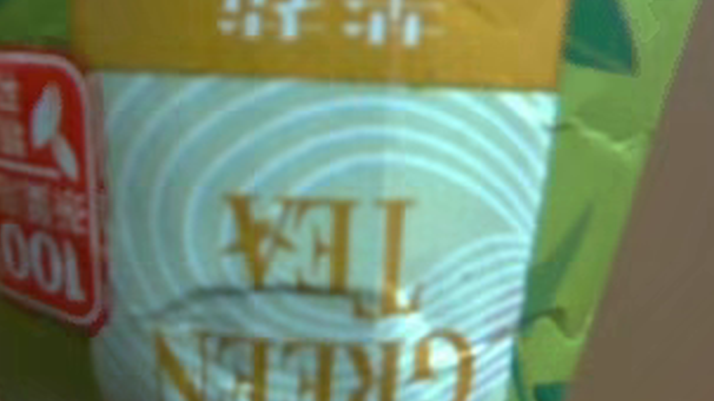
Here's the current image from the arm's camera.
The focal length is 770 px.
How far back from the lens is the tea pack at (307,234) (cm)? 5.4 cm
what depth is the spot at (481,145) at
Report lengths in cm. 5.7 cm
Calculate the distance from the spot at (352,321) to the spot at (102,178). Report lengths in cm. 2.2 cm
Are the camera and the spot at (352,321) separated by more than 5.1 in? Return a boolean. false
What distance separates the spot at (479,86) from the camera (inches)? 2.2 in
